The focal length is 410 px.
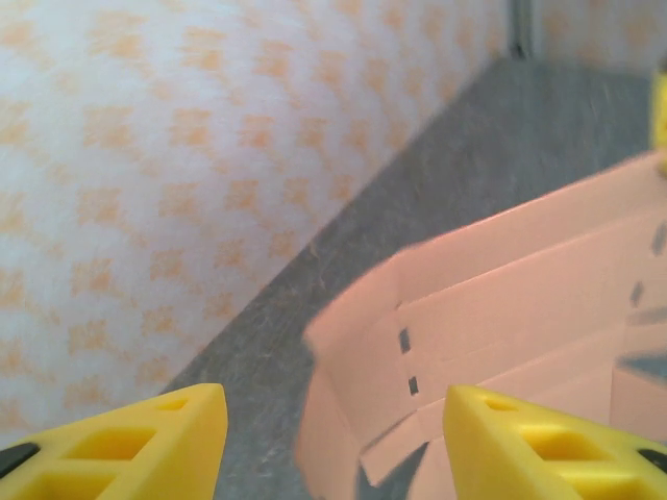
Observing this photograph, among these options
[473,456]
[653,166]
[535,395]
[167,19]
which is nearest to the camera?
[473,456]

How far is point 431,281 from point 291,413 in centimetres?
43.5

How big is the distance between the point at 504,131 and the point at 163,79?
21.28 inches

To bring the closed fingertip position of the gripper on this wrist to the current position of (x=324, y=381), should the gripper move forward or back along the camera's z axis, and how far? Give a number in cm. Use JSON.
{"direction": "forward", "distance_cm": 8.5}

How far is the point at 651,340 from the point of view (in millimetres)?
266

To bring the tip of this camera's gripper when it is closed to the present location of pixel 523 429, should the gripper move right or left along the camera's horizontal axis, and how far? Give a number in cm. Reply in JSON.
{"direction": "right", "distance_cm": 3.2}

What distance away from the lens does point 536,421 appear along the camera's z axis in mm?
71

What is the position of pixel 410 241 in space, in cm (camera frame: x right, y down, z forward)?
(12.7, -1.5, 64.0)

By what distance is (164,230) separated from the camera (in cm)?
55.2

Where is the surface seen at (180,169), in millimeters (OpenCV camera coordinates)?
(-191, -106, 529)

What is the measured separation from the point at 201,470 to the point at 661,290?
26.8 centimetres

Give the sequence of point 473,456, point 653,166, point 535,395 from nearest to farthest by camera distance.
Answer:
point 473,456 → point 653,166 → point 535,395

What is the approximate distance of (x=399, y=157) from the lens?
0.76m

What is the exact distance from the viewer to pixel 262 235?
2.154 feet

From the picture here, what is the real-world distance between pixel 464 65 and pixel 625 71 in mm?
261

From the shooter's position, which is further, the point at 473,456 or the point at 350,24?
the point at 350,24

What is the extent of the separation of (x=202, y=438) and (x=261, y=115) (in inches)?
21.21

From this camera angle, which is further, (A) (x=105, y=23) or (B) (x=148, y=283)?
(B) (x=148, y=283)

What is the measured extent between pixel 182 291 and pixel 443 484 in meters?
0.45

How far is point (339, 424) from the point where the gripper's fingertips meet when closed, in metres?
0.12

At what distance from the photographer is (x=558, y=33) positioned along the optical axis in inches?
30.29

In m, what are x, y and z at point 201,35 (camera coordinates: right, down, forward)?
(-0.148, -0.251, 0.475)

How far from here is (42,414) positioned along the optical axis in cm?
55.9

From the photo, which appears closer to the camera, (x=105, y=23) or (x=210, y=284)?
(x=105, y=23)

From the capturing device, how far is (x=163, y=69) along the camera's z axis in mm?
465

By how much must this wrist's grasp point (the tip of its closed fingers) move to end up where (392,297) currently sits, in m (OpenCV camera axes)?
(0.026, -0.015, 0.082)

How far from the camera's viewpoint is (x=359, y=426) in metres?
0.22
